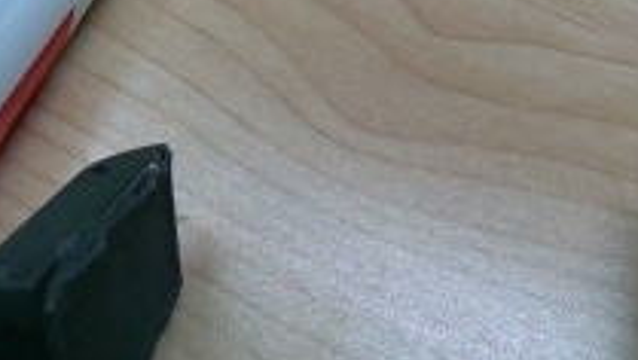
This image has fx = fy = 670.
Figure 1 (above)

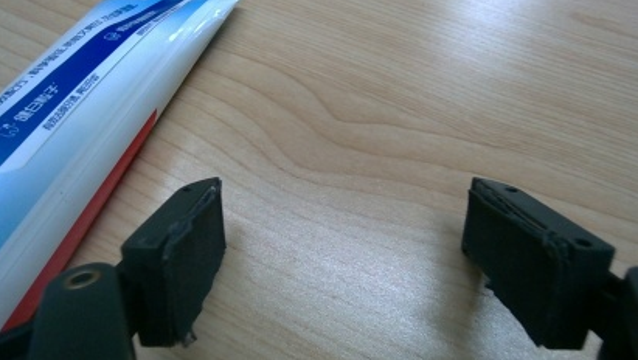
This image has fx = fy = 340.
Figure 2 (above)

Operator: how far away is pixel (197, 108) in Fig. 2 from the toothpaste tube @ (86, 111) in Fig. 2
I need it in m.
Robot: 0.04 m
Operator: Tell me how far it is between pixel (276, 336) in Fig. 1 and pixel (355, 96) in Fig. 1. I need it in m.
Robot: 0.04 m
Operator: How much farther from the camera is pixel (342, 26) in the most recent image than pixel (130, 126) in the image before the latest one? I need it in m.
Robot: 0.04 m
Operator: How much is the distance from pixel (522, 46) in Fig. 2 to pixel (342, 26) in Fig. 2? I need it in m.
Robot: 0.08 m
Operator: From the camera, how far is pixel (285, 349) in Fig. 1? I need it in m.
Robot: 0.10 m
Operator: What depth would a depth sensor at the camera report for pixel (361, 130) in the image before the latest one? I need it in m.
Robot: 0.12 m
